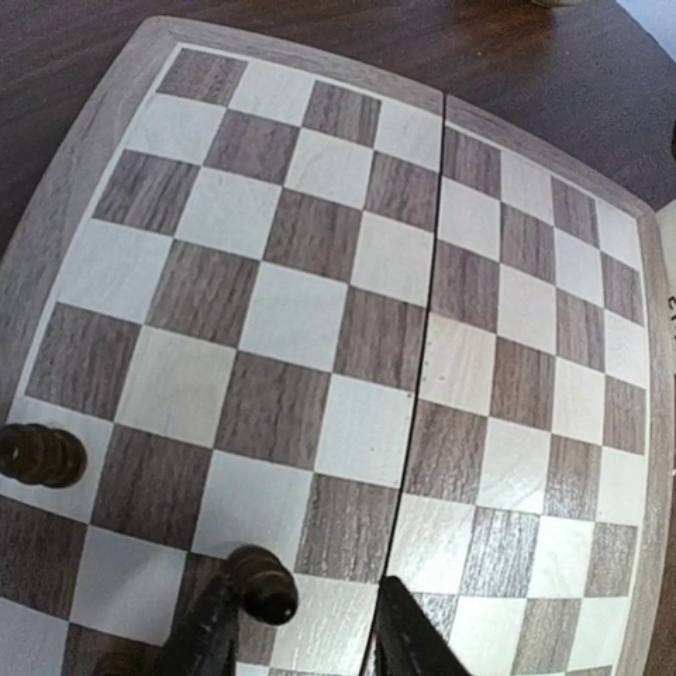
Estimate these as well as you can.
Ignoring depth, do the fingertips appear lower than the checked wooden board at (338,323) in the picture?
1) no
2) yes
2
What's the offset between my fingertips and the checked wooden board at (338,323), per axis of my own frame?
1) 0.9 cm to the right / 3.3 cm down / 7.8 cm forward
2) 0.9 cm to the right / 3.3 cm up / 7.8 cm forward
2
